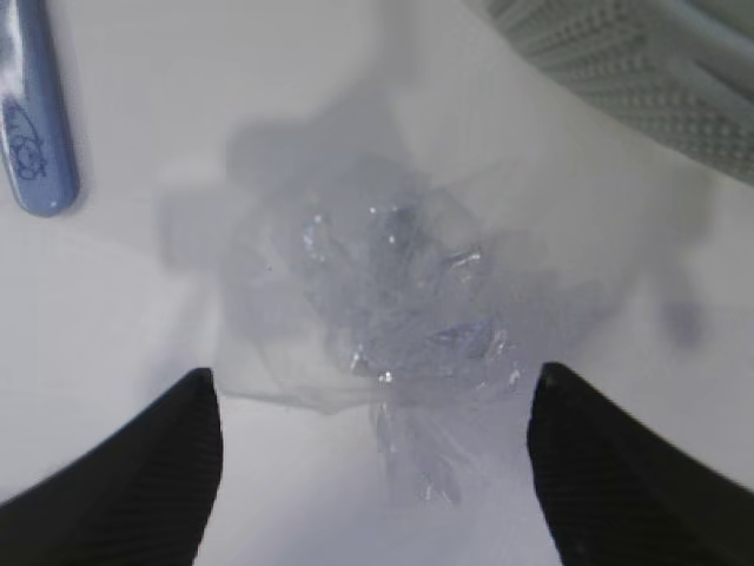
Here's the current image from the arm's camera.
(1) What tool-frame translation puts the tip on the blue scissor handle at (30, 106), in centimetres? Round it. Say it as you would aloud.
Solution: Nine centimetres to the left, five centimetres up, five centimetres forward
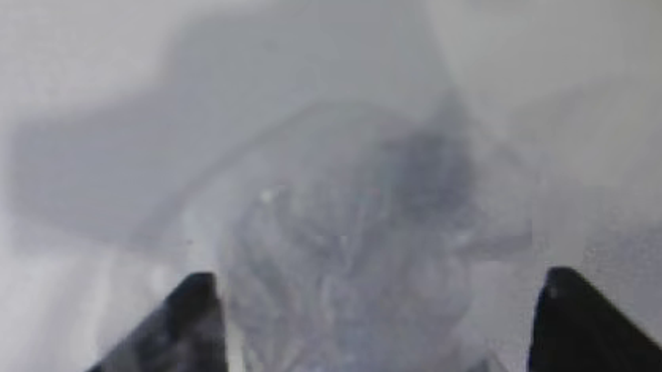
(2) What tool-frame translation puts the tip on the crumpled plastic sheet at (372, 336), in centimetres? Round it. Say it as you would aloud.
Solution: Zero centimetres to the left, one centimetre down, zero centimetres forward
